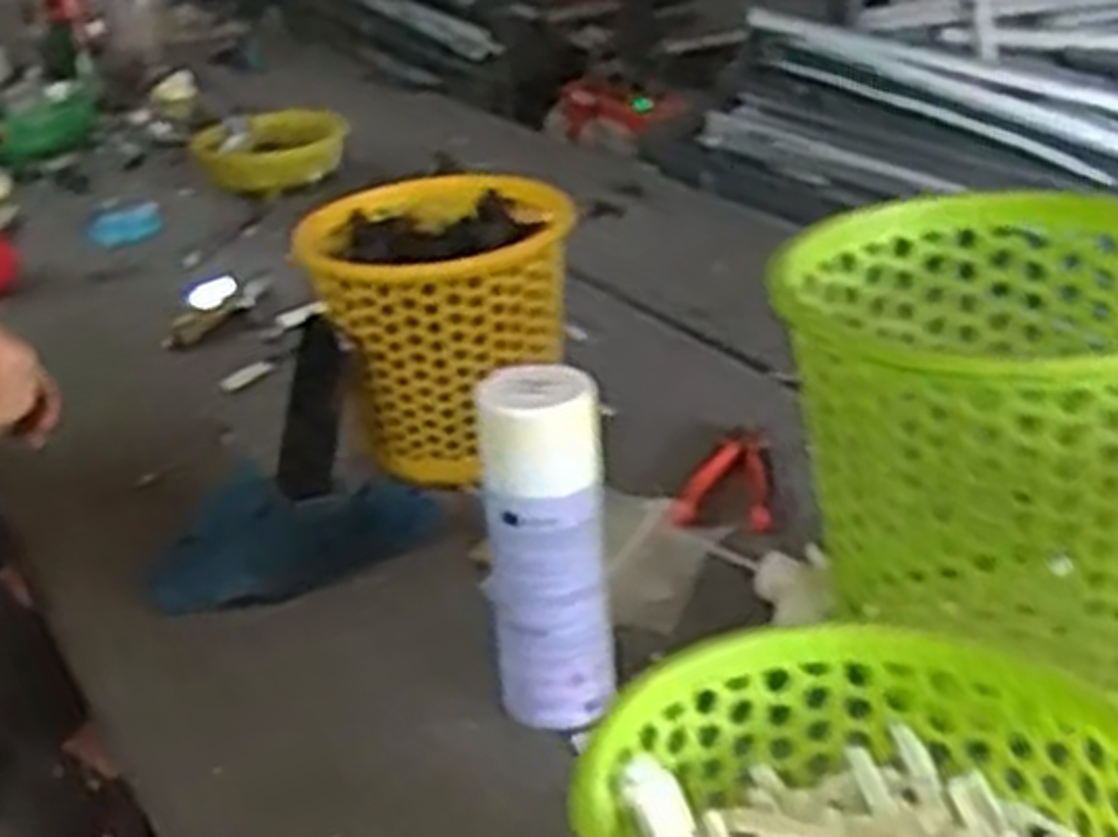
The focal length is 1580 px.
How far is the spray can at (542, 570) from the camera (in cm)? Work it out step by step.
Edge pixels: (533, 364), (556, 732)
Real size ~ 20.6 cm
Size in the image = sqrt((556 - 533)**2 + (732 - 364)**2) = 369 px
Depth = focal length * real size / size in the image = 1580 * 20.6 / 369 = 88.2 cm
